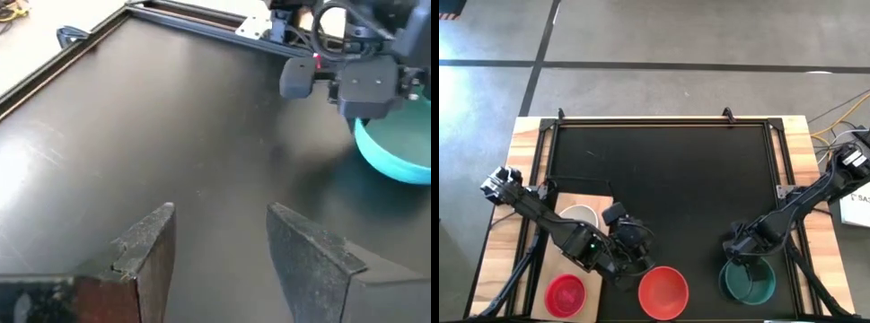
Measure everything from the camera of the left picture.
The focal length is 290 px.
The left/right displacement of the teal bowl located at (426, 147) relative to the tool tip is 300 millimeters to the right.
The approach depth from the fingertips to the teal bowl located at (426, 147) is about 277 millimeters.
